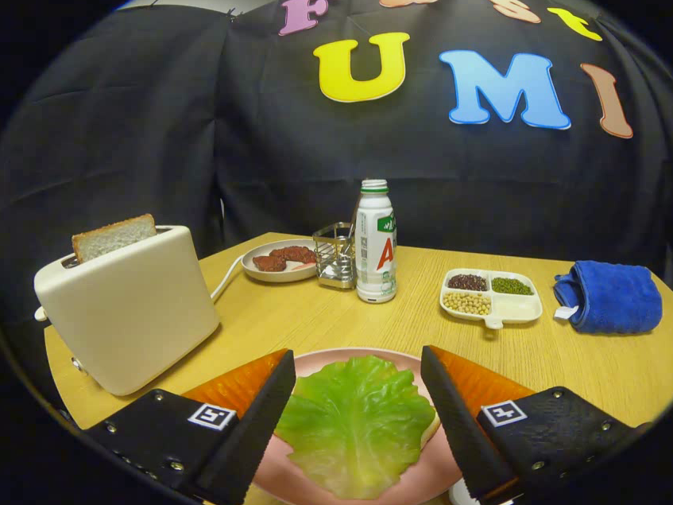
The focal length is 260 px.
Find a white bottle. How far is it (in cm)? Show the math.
Pixel: (376, 220)
Endpoints: (356, 241), (395, 240)
Span in the image = √((395 − 356)² + (241 − 240)²) = 39 px
True span ≈ 5.5 cm
Depth = focal length × true span ÷ span in the image = 260 × 5.5 ÷ 39 = 36.7 cm
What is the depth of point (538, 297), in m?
0.33
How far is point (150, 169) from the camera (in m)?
0.60
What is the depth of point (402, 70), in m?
0.57
